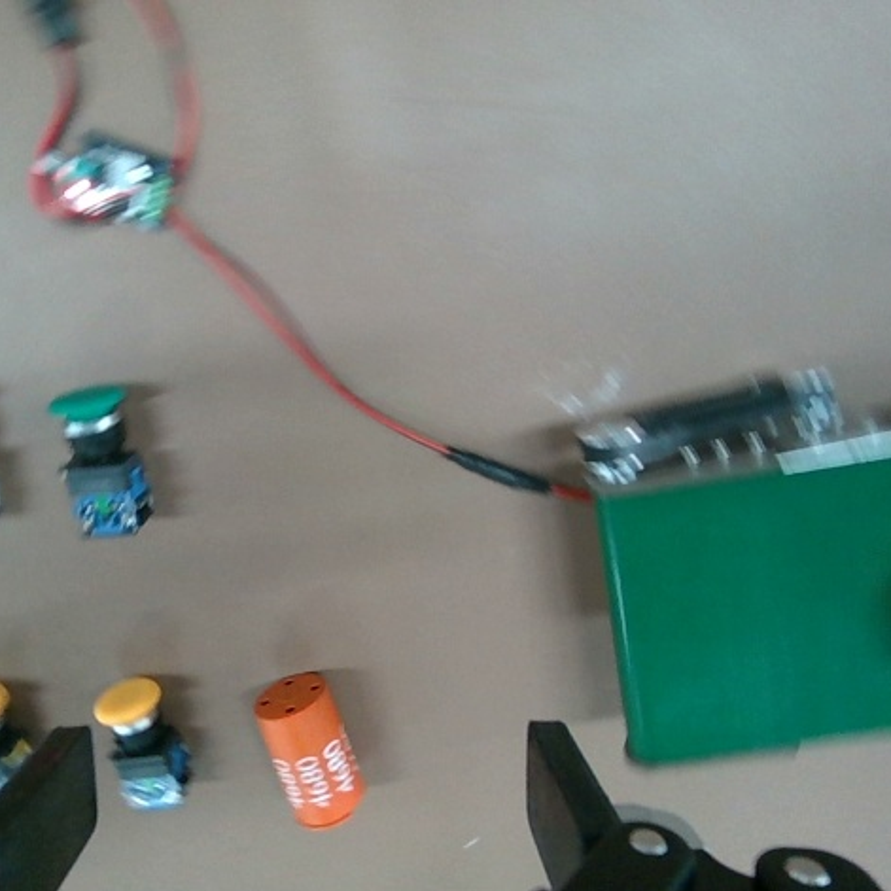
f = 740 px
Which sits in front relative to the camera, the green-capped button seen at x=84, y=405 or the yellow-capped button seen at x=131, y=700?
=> The green-capped button.
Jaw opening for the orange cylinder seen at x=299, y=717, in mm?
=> 46 millimetres.
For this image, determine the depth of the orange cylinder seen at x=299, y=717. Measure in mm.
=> 412 millimetres.
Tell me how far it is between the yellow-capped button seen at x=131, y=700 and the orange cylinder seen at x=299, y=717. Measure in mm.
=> 106 millimetres.
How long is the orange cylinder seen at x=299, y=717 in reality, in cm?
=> 8.9 centimetres.
